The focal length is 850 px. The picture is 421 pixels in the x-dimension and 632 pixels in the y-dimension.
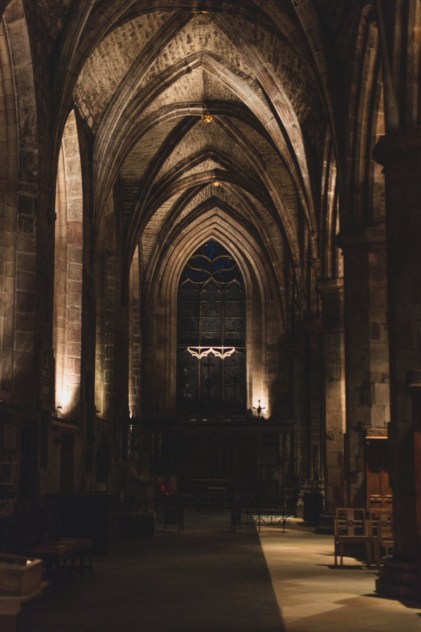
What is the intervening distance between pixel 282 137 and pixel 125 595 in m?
13.9

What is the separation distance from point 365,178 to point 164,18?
6975 mm

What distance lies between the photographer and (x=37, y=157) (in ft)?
44.1

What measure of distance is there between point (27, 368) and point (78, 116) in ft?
23.7

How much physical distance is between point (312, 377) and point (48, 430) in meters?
10.2

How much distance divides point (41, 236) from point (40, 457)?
3512 millimetres

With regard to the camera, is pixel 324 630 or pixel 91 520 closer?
pixel 324 630

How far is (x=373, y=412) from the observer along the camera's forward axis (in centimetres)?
1312

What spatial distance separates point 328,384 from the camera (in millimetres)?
17625

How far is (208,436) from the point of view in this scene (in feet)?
95.3

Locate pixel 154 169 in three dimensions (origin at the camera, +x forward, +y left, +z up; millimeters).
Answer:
(24766, 1644, 4279)

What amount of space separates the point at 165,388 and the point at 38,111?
58.5 feet

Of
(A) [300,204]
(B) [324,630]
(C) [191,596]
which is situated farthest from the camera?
(A) [300,204]

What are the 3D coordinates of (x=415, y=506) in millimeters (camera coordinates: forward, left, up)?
(9047, -2189, -2035)

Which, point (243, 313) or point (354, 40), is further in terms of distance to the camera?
point (243, 313)

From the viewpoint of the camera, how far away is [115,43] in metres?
17.9

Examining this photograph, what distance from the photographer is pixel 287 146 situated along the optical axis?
782 inches

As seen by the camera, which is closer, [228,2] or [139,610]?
[139,610]

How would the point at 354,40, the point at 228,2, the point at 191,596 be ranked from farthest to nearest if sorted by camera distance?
the point at 228,2 > the point at 354,40 > the point at 191,596

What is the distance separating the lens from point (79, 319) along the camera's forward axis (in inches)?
703

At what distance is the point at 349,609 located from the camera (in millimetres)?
7930

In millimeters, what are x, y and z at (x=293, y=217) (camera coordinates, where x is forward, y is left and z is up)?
(24875, -2423, 2894)

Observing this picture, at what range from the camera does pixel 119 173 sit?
2323 centimetres
